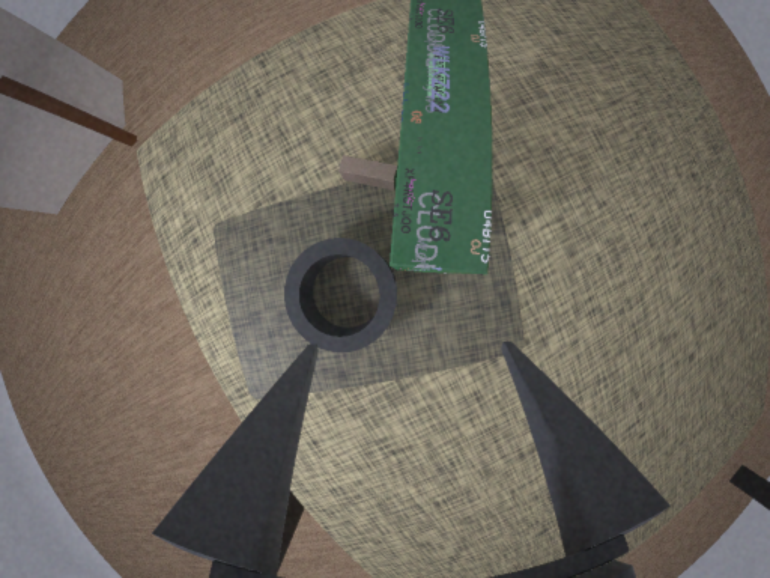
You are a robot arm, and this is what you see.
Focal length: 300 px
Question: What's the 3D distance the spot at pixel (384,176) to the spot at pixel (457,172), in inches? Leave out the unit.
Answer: 8

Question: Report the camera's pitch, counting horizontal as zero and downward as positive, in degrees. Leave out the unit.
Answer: 86

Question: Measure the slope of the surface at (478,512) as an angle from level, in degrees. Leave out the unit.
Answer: 0

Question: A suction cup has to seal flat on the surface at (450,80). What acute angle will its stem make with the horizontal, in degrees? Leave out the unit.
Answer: 90

